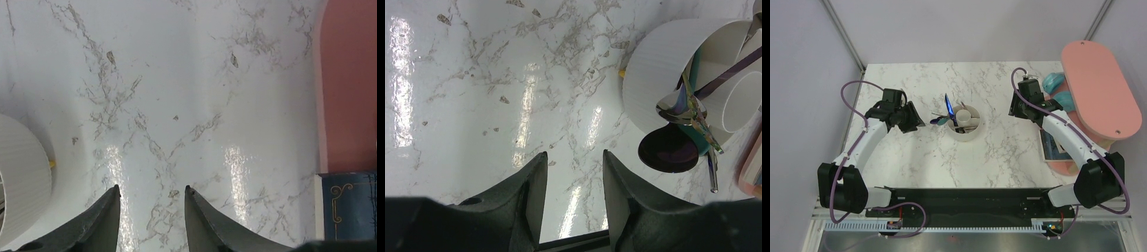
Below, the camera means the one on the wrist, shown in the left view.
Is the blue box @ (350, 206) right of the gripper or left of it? right
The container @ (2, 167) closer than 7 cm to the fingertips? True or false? false
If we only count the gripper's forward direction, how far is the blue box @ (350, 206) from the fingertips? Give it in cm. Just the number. 3.1
